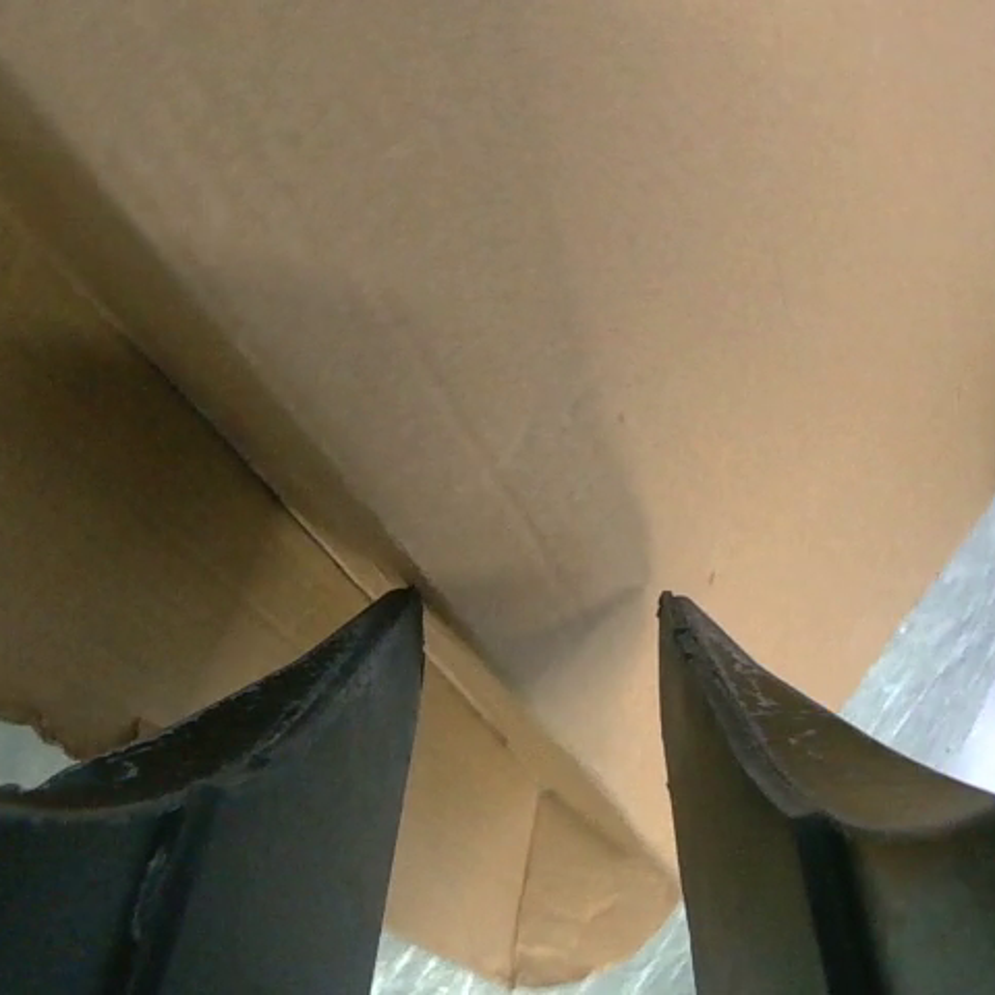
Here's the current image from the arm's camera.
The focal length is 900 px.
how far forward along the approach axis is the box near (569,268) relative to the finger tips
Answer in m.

To be level with the box near (569,268), the gripper must still advance 0.021 m.

